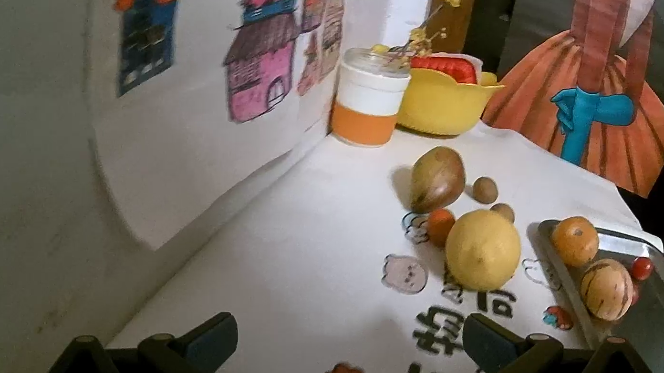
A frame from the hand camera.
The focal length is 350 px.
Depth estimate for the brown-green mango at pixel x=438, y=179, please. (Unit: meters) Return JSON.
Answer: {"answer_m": 0.302}
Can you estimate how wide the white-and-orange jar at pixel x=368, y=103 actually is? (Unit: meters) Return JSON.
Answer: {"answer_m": 0.079}
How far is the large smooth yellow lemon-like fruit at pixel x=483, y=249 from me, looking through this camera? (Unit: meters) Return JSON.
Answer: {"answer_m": 0.216}
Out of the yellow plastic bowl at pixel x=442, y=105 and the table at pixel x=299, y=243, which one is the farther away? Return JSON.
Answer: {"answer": "yellow plastic bowl"}
